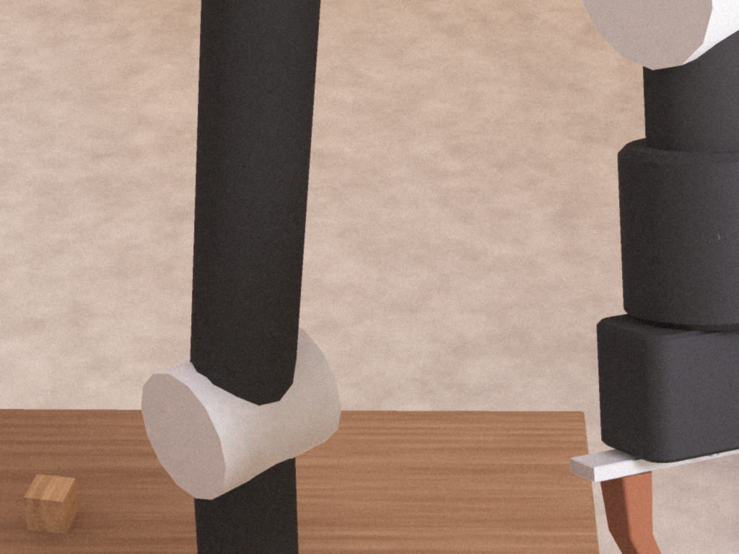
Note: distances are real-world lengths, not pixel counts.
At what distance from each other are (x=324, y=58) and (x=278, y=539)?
2.62m

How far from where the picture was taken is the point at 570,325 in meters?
2.95

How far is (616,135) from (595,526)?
2.20m

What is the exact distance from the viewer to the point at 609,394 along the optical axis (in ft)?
2.74

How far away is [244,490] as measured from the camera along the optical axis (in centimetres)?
108.2

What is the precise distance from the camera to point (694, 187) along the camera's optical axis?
0.80 m

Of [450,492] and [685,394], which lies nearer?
[685,394]

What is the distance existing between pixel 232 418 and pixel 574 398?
1.79m

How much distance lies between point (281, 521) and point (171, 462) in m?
0.06

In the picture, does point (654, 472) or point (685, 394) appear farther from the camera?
point (654, 472)

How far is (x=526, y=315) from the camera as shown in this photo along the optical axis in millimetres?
2977

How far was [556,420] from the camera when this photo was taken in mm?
1354

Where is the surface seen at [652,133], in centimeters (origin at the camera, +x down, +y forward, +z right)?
(-5.3, 82.0, 10.5)

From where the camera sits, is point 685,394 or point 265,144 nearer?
point 685,394

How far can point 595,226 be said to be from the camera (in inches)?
125.30

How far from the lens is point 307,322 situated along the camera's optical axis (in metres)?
2.97

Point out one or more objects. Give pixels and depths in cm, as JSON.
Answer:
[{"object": "block", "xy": [51, 503], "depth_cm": 125.1}]

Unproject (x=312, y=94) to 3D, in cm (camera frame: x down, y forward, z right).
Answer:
(-8.0, 97.4, -2.5)
